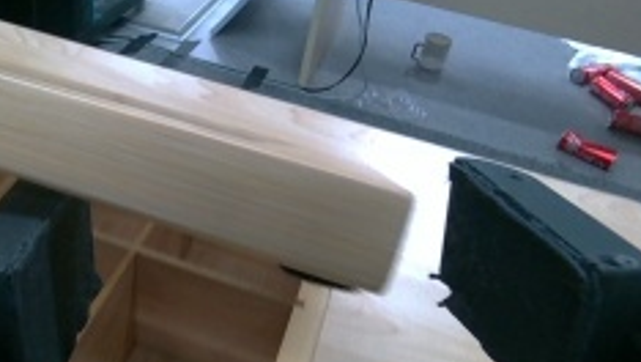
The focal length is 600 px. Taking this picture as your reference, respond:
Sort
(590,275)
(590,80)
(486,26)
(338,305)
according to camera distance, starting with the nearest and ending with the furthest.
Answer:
(590,275)
(338,305)
(590,80)
(486,26)

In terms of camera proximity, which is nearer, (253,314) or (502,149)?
(253,314)

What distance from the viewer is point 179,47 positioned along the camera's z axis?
174.8 cm

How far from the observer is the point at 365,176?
0.076m

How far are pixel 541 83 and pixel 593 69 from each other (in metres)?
0.179

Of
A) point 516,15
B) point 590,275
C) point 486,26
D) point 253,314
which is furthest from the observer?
point 486,26

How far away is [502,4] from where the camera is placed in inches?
59.05

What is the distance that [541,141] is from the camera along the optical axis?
1757mm

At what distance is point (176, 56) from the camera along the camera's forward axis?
5.619ft

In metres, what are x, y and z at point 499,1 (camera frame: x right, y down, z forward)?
(0.420, -0.431, 1.499)

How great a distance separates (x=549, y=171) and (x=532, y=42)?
2.507ft

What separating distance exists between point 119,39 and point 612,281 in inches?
72.05

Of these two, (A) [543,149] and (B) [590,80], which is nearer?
(A) [543,149]

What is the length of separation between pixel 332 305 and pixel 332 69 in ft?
5.162

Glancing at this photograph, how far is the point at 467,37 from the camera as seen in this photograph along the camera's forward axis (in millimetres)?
2181

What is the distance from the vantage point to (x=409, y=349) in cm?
31.9

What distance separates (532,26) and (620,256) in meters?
1.566

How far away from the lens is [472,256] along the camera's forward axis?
0.309 feet

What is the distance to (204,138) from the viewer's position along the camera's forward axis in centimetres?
7.5

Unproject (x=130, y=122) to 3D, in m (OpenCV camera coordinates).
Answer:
(-0.025, -0.008, 0.075)

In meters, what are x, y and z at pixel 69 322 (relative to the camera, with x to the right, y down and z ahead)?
(-0.035, 0.020, 0.079)

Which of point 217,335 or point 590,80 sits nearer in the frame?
point 217,335

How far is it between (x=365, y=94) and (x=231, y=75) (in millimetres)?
396
